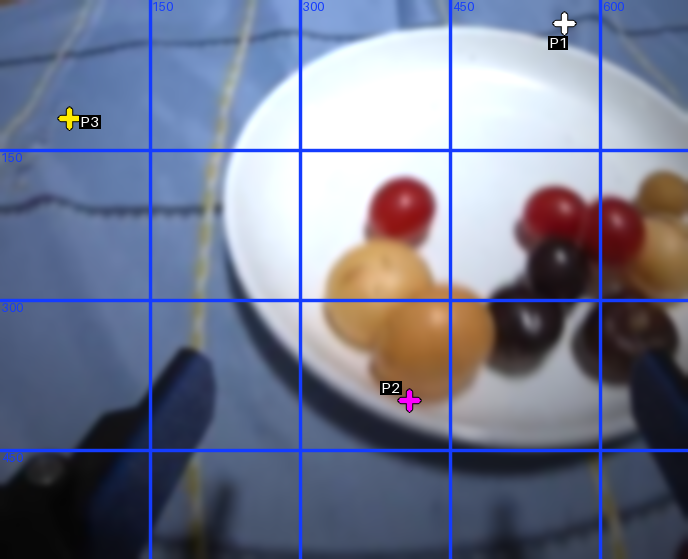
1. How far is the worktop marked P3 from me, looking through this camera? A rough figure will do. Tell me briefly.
33cm.
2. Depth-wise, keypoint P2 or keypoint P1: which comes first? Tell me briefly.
Keypoint P2 is closer to the camera.
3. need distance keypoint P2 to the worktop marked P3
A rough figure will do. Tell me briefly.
My estimate is 29cm.
